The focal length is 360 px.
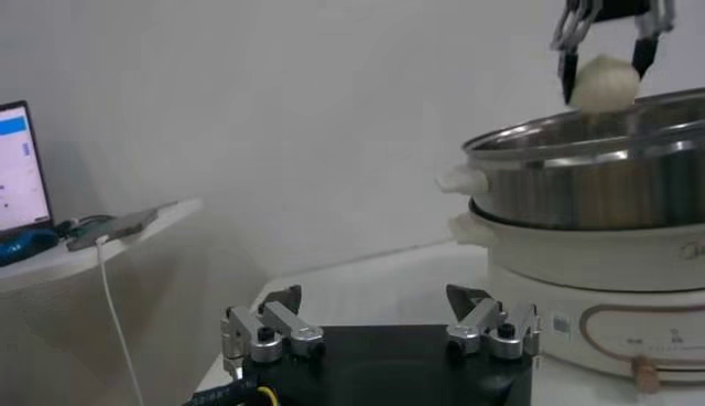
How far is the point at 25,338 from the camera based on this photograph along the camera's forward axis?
856 millimetres

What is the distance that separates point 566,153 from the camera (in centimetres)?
28.3

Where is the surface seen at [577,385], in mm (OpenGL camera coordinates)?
(205, -165, -331)

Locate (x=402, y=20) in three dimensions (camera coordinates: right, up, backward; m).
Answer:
(0.086, 0.341, -0.662)

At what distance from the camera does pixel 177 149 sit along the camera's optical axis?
2.433 feet

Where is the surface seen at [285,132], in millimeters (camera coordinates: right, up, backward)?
(-140, 146, -722)

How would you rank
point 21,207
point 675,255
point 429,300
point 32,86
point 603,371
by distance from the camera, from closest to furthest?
point 675,255 < point 603,371 < point 429,300 < point 21,207 < point 32,86

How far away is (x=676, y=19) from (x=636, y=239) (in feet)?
1.990

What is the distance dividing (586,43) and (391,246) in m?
0.526

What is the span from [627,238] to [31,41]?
1017mm

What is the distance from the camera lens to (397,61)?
679 millimetres

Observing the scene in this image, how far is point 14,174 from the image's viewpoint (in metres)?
0.666

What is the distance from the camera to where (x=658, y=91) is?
66.1cm

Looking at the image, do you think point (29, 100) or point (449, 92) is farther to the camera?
point (29, 100)

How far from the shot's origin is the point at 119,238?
1.410 feet

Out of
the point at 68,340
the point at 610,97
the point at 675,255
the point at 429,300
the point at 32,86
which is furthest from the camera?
the point at 68,340

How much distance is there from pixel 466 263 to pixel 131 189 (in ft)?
2.292

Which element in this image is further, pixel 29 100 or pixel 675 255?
pixel 29 100

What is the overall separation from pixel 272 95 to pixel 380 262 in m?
0.392

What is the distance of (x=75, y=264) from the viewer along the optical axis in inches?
14.87

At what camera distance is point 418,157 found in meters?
0.720

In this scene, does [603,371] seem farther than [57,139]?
No

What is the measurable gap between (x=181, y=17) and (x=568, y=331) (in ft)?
2.598
